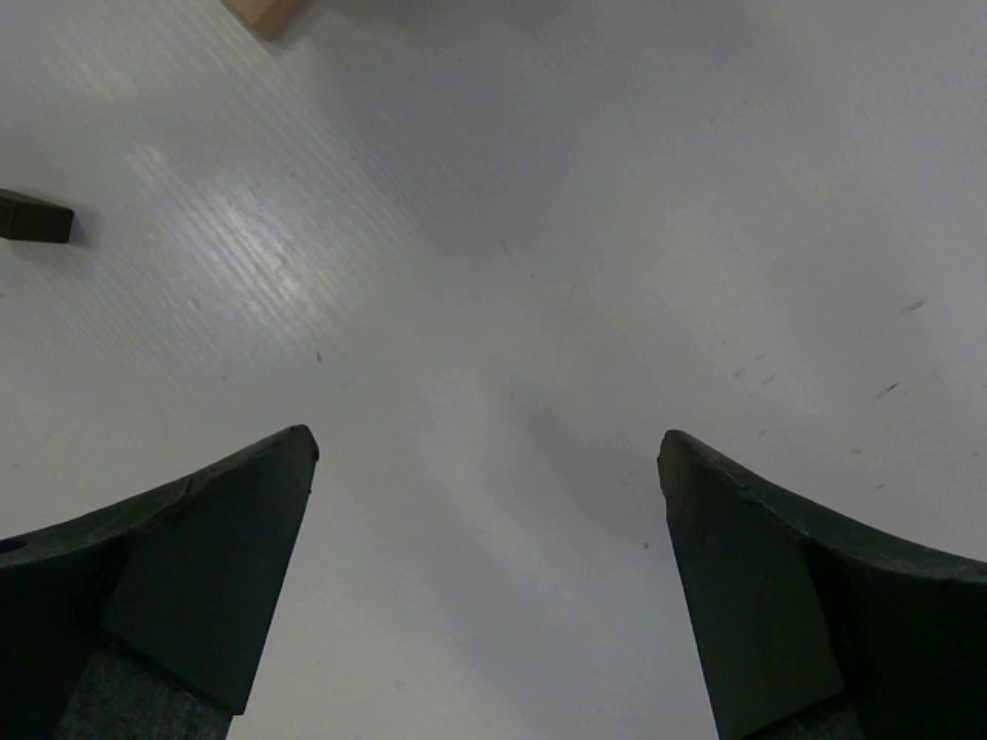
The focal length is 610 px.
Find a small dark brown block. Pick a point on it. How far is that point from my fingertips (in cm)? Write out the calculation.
Where the fingertips would meet: at (484, 442), depth ≈ 14.9 cm
Small dark brown block: at (28, 219), depth ≈ 22.5 cm
Ahead = object depth - fingertip depth = 22.5 - 14.9 = 7.6 cm
Right of the fingertips ≈ -17.4 cm
Down from the fingertips ≈ -7.4 cm
Distance = sqrt(ahead^2 + right^2 + down^2) = sqrt(7.6^2 + (-17.4)^2 + (-7.4)^2) = 20.4 cm
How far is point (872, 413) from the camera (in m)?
0.26
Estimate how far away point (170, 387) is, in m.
0.26
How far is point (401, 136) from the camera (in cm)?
24.2
